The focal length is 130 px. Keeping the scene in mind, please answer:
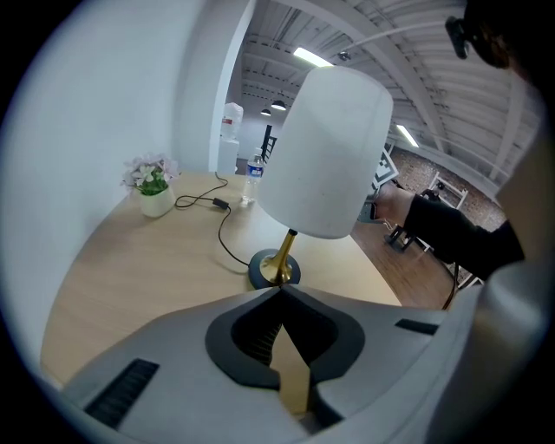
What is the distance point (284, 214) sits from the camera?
0.15 meters

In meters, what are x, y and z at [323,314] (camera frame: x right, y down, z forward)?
(0.024, 0.053, 0.060)

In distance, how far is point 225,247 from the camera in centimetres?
33.2

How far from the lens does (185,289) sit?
0.23m

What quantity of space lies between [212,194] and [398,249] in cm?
338.4

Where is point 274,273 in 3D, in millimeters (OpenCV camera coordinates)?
(-10, 130, 293)

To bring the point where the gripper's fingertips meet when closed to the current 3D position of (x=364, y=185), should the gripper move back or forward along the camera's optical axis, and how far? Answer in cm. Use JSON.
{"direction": "forward", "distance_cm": 2.5}

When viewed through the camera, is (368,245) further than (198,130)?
Yes

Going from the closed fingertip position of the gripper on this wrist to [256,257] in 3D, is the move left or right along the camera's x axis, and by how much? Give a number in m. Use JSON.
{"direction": "left", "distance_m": 0.066}

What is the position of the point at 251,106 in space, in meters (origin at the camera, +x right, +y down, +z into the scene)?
(-1.128, -4.580, 4.295)

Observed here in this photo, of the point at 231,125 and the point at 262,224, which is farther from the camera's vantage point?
the point at 231,125

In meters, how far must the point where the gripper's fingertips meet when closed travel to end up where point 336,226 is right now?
0.08

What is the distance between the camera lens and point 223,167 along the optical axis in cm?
164.9

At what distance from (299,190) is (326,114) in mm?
81

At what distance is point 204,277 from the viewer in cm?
26.6

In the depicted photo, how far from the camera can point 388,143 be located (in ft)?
12.21

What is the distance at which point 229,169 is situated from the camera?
1701 millimetres

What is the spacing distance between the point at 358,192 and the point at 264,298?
0.14 m

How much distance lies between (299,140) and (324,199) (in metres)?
0.07

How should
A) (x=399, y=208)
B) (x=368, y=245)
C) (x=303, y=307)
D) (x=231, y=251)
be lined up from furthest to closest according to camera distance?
(x=368, y=245), (x=231, y=251), (x=399, y=208), (x=303, y=307)

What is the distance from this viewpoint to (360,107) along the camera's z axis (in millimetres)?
90

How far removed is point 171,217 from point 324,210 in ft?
1.58

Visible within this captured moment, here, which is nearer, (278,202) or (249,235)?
(278,202)

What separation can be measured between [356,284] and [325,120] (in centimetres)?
44.5

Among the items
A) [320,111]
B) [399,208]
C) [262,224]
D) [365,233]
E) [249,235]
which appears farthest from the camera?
[365,233]

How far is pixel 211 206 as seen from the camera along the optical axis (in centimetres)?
48.1

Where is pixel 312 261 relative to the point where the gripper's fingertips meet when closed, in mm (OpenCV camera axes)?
(99, 84, 287)
